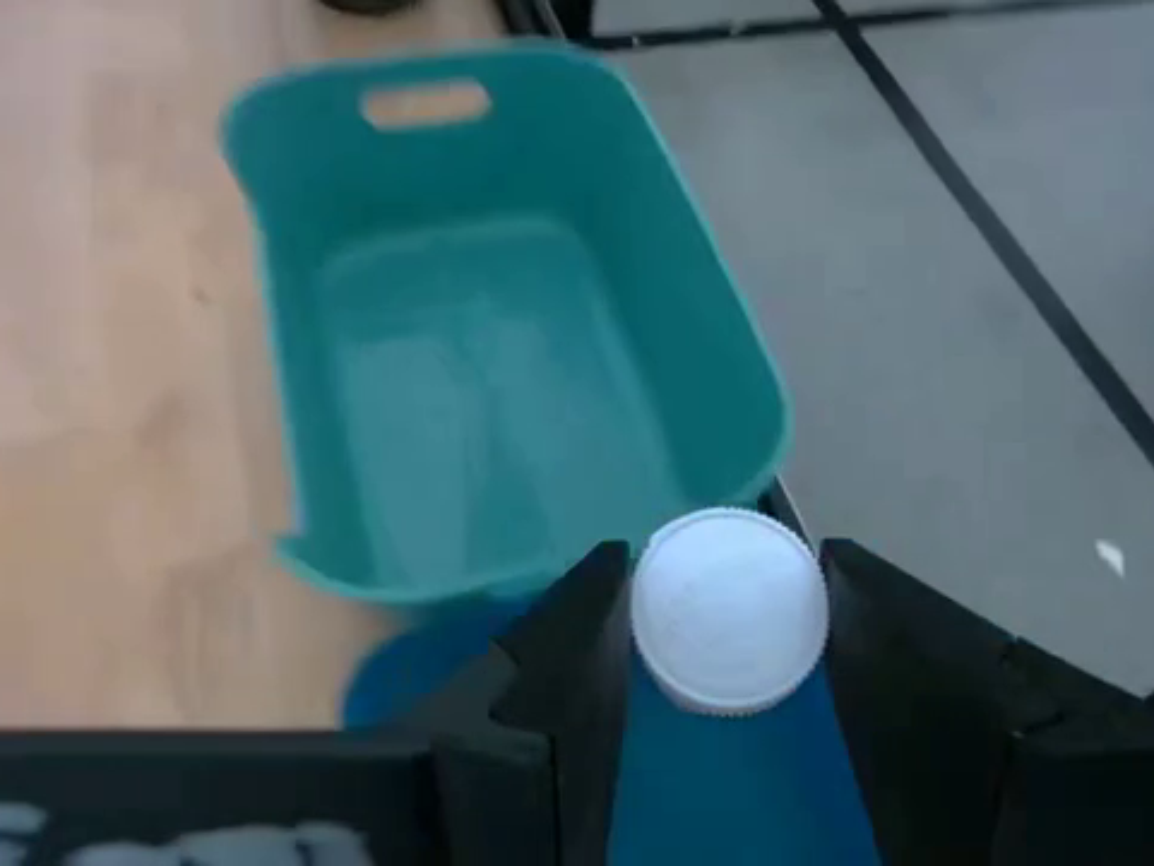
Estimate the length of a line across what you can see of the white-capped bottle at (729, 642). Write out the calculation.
Actual size ≈ 2.6 cm
Edges: (729, 508), (729, 715)
Size in pixels = 715 - 508 = 207 px
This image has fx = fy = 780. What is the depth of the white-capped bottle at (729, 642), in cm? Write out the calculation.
Distance = focal length * actual size / size in pixels = 780 * 2.6 / 207 = 9.8 cm
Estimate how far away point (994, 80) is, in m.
1.94
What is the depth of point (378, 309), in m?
0.32
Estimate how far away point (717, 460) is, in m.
0.27
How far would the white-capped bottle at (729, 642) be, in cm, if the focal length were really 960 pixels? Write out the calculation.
Distance = focal length * actual size / size in pixels = 960 * 2.6 / 207 = 12.1 cm
